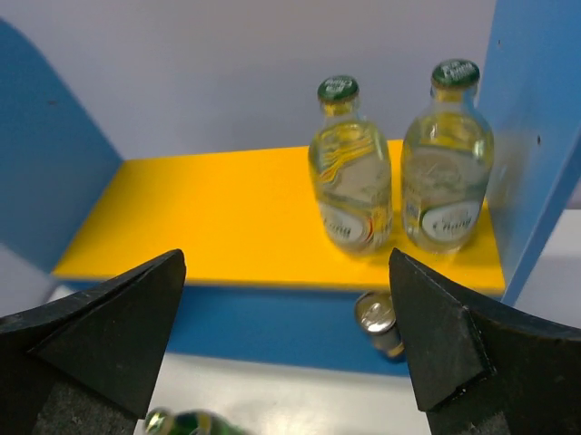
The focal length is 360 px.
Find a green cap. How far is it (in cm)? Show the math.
Position in the image: (455, 72)
Opposite edges: (432, 73), (479, 73)
Apparent span = 479 − 432 = 47 px
Physical span ≈ 2.8 cm
Depth = focal length × physical span / apparent span = 360 × 2.8 / 47 = 21.4 cm
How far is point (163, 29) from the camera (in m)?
0.515
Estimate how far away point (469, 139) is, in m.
0.241
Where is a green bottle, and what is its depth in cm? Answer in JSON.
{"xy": [160, 421], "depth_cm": 37.6}
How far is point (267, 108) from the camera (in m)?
0.592
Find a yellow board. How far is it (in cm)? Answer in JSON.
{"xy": [239, 210], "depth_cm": 42.3}
